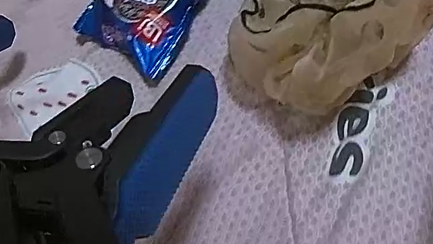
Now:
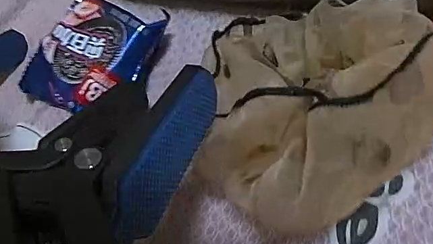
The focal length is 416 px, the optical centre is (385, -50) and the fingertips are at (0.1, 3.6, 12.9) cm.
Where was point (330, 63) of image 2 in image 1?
[342, 0]
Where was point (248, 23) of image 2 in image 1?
out of view
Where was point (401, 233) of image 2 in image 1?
[385, 128]
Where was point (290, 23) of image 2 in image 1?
out of view
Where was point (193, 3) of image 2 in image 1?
out of view
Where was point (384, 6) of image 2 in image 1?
out of view
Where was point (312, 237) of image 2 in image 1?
[319, 133]
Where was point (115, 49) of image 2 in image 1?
out of view
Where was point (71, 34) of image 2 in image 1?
out of view
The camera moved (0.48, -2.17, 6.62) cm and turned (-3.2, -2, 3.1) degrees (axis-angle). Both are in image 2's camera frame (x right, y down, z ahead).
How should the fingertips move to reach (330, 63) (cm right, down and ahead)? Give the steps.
Same point in image 1: (342, 0)
Lens distortion: small
With the camera's turn undone = (342, 0) rotated by (3.2, 2, -3.1) degrees = (359, -22)
Shift in y = -22 - 63 = -85 px
Pixels from centre = -22 - (-50) = 28 px
Depth = (focal length × move down - pixels from centre × move ahead) / shift = (416 × (-2.17) - 28 × 6.62) / (-85) = (-902.72 - 185.36) / (-85) = -1088.08 / (-85) = 12.8 cm
Right of the camera = (x - centre x) × depth / focal length = (330 - 385) × 12.8 / 416 = -1.7 cm
Down from the camera = (y - centre y) × depth / focal length = (63 - (-50)) × 12.8 / 416 = 3.5 cm
Offset = (right, down, depth) - fingertips = (-1.7, 3.5, 12.8) - (0.1, 3.6, 12.9) = (-1.8, -0.1, -0.1) cm
Would the fingertips close on that exact spot? yes
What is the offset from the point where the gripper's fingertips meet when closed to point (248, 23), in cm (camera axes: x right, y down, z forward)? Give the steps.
Same point in image 1: out of view, so can't triangulate
Depth by eye ≈ 16.5 cm
Right of the camera ≈ -5.7 cm
Down from the camera ≈ 3.0 cm
Offset = (right, down, depth) - fingertips = (-5.7, 3.0, 16.5) - (0.1, 3.6, 12.9) = (-5.8, -0.6, 3.6) cm
Would the fingertips close on that exact spot? no
